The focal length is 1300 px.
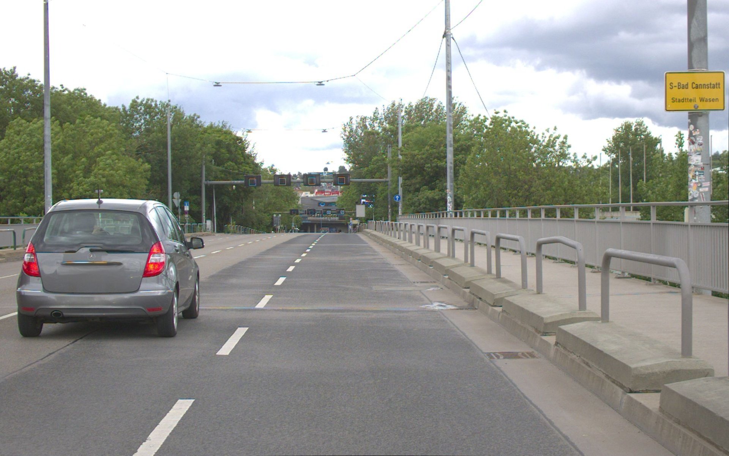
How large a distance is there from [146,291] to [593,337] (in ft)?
15.5

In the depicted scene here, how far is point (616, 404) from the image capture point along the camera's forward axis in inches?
384

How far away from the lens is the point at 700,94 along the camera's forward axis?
19.6m

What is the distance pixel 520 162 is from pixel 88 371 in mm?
50457

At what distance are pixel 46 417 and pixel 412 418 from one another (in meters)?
2.58

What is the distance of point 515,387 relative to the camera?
35.6 ft

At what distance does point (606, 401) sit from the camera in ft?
32.6

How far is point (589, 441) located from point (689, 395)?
0.71m

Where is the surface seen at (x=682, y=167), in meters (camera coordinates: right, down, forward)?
(15.97, -2.79, 64.87)

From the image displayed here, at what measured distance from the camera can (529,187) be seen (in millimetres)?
60783

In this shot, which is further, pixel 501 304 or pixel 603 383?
pixel 501 304

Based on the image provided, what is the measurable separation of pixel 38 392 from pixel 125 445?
8.24 feet

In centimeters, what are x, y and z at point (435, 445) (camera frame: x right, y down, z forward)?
(46, 139, 824)

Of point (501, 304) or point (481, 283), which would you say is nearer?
point (501, 304)

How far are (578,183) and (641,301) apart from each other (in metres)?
44.3

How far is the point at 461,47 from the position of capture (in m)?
64.0

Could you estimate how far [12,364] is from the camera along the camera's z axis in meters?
11.9

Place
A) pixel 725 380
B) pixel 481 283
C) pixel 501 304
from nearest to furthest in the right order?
pixel 725 380
pixel 501 304
pixel 481 283

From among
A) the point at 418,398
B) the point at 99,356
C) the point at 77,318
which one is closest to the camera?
the point at 418,398

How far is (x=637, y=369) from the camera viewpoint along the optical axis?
947 centimetres

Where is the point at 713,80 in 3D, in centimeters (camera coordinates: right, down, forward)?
(529, -214, 1959)

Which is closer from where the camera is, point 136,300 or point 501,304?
point 136,300

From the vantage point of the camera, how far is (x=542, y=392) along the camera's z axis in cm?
1052
